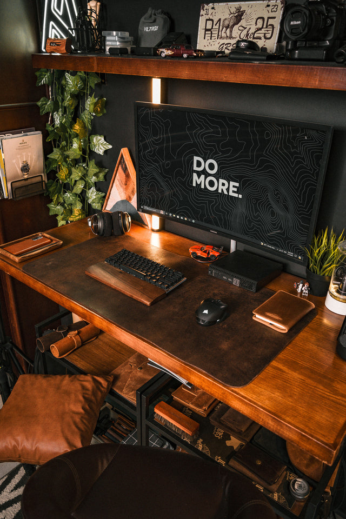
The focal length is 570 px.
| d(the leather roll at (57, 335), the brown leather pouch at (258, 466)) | 2.8 feet. |
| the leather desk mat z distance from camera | 5.4 feet. |
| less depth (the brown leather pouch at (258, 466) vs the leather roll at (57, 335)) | The brown leather pouch. |
